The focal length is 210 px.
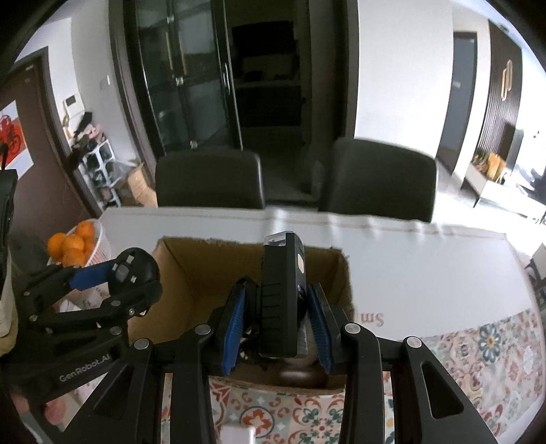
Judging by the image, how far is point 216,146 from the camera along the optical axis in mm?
1383

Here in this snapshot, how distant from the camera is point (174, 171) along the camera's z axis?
1.839ft

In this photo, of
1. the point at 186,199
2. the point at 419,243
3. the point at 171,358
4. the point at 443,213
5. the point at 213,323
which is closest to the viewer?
the point at 171,358

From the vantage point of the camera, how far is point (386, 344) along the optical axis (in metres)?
0.067

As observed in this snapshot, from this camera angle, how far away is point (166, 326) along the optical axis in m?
0.252

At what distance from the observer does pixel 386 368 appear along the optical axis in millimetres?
61

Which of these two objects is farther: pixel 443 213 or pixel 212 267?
pixel 443 213

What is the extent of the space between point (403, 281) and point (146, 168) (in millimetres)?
1824

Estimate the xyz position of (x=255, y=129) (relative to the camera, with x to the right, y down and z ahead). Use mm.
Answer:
(-317, -1607, 2924)

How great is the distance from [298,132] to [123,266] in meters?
3.017

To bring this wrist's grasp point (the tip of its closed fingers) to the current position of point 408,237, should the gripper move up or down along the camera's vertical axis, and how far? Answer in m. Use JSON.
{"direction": "up", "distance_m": 0.032}

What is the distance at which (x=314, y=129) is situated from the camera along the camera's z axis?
1307 millimetres

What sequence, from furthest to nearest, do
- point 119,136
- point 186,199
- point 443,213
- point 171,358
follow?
point 443,213 > point 119,136 > point 186,199 > point 171,358

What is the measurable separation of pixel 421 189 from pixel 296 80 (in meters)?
2.644

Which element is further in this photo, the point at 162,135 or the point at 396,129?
the point at 162,135

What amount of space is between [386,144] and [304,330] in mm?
642

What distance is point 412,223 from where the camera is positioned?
447 mm

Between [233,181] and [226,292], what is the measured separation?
1.003ft

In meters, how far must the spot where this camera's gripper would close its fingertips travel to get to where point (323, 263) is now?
0.121

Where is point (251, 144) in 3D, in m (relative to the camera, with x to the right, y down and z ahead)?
(-0.320, -1.169, 2.530)

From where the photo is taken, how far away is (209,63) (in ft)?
3.033

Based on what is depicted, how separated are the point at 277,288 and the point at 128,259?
0.423 ft

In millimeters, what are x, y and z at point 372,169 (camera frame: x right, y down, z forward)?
(293, -200, 572)

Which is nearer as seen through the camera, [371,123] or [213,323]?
[213,323]

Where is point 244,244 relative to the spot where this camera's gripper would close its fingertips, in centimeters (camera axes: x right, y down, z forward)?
(-3.8, -2.6, 11.0)

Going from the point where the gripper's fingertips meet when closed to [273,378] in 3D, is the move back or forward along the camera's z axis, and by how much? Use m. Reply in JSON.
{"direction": "forward", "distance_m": 0.115}

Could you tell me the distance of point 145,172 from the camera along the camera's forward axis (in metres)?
1.456
